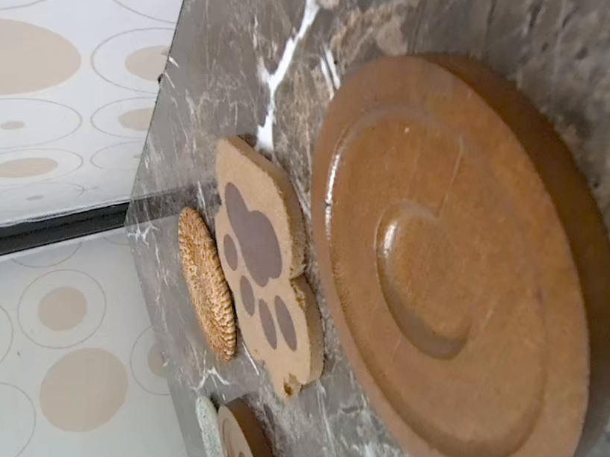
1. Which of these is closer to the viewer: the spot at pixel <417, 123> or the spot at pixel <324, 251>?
spot at pixel <417, 123>
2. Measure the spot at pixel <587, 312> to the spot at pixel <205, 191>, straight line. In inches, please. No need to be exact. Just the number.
11
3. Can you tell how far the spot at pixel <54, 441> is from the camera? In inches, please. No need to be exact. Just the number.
30
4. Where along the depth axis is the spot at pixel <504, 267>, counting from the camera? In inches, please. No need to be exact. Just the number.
4
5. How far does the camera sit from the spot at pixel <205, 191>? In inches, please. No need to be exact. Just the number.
13
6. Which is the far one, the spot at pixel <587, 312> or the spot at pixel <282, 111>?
spot at pixel <282, 111>
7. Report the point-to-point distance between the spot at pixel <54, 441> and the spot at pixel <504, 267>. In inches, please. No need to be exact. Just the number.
32
